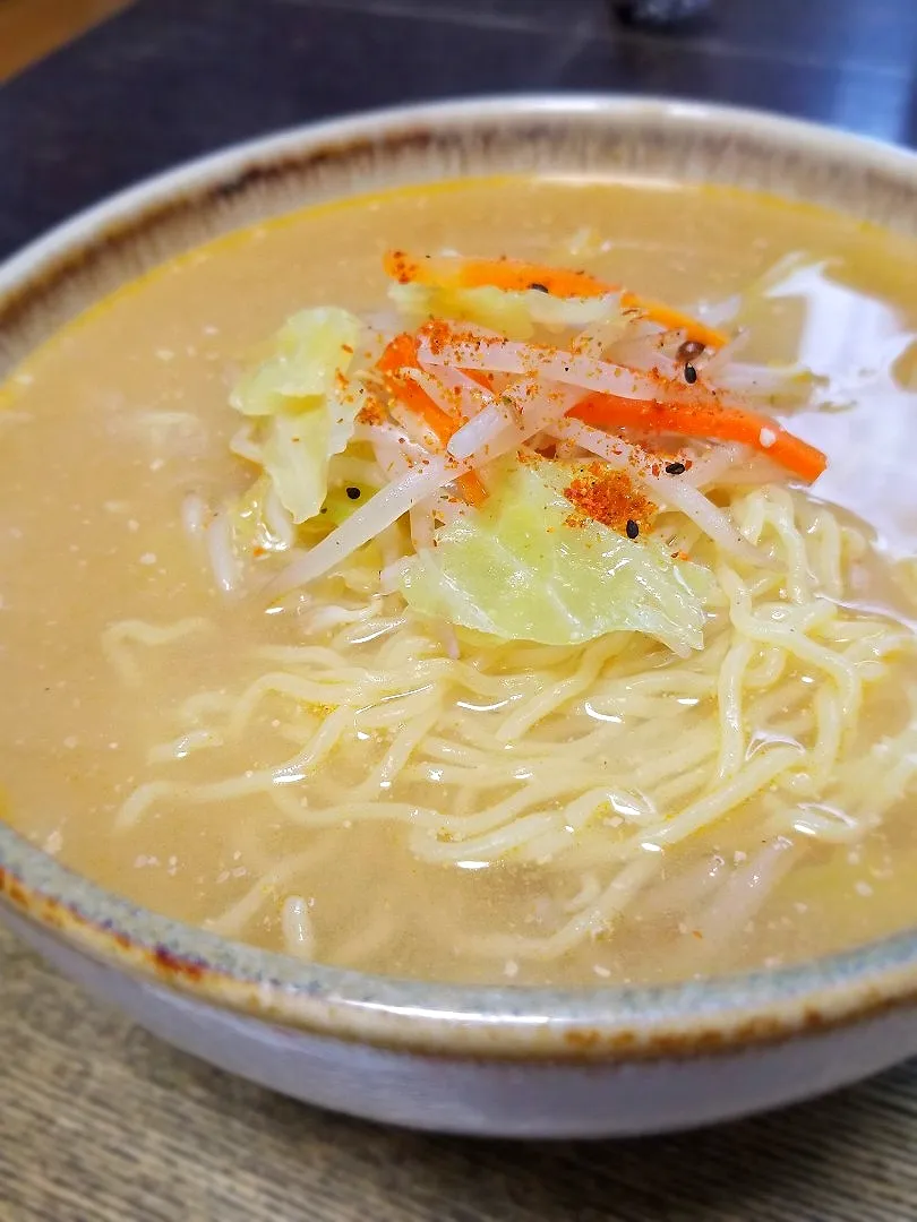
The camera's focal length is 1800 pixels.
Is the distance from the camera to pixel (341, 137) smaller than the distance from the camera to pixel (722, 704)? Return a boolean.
False
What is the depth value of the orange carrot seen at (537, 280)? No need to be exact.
30 centimeters.
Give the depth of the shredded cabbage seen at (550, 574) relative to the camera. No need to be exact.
26 centimeters.
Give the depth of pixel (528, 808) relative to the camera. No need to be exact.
24 centimeters.
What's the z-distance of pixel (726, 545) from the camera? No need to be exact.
27 centimeters.
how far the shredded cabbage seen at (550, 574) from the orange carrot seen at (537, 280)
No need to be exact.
6 centimeters.
